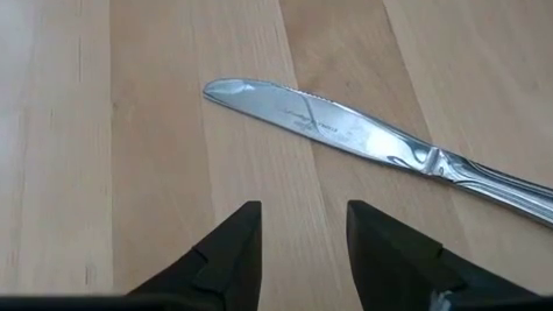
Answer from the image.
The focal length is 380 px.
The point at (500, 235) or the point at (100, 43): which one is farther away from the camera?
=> point at (100, 43)
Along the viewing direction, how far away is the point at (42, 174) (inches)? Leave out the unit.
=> 7.0
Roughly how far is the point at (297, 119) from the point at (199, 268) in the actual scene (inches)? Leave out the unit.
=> 4.2
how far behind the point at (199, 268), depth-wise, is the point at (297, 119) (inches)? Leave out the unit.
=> 3.8
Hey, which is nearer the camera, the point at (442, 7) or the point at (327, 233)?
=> point at (327, 233)
